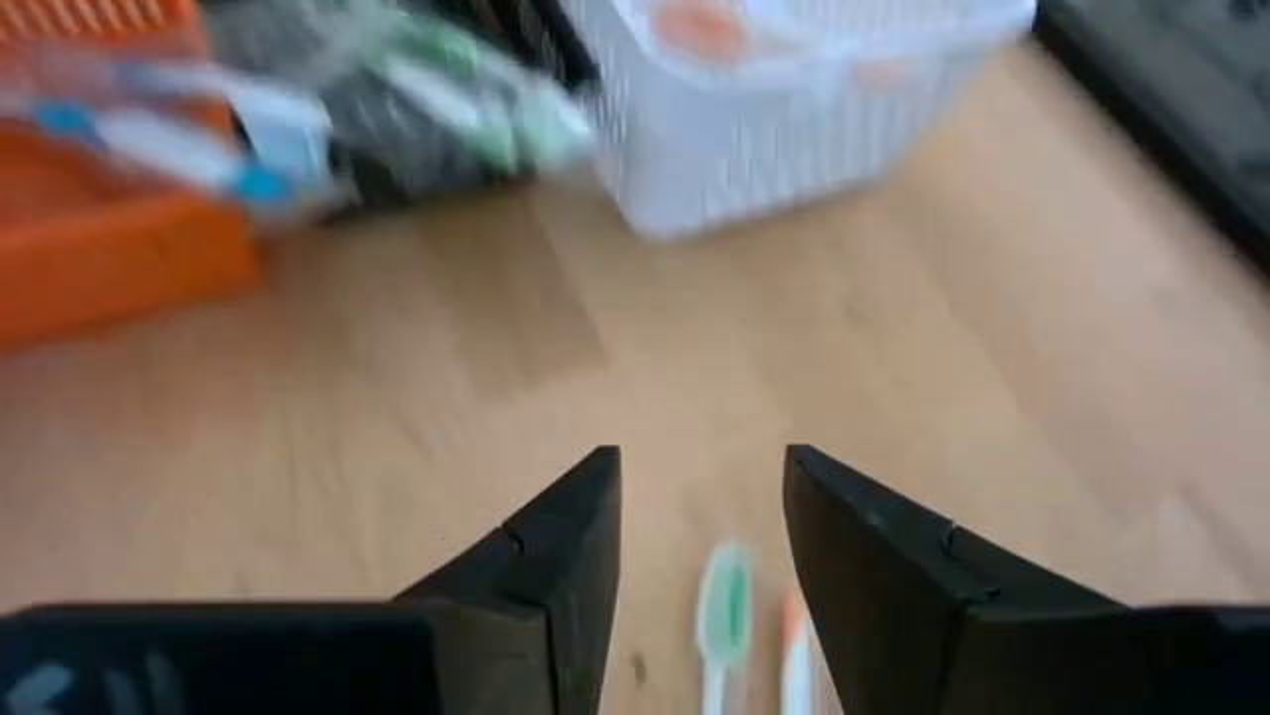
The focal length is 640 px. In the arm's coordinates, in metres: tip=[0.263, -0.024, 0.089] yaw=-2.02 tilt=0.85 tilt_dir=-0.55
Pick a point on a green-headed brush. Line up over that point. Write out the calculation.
Green-headed brush: pixel (723, 606)
Spot straight below the gripper: (639, 564)
Gap right in the image ≈ 0.025 m
Gap up in the image ≈ -0.011 m
Image right, in the arm's axes = (cos(yaw), sin(yaw)) = (cos(-2.02), sin(-2.02)) = (-0.434, -0.901)
Image up, in the arm's axes = (-sin(yaw), cos(yaw)) = (0.901, -0.434)
Move = gap right * image right + gap up * image up = 0.025 * (-0.434, -0.901) + (-0.011) * (0.901, -0.434) = (-0.021, -0.018) m
Target = tip + move = (0.263, -0.024) + (-0.021, -0.018) = (0.242, -0.042) m
Length of the move = sqrt((-0.021)^2 + (-0.018)^2) = 0.028 m
Already lined up (within 0.02 m)? 0.028 >= 0.02, so no
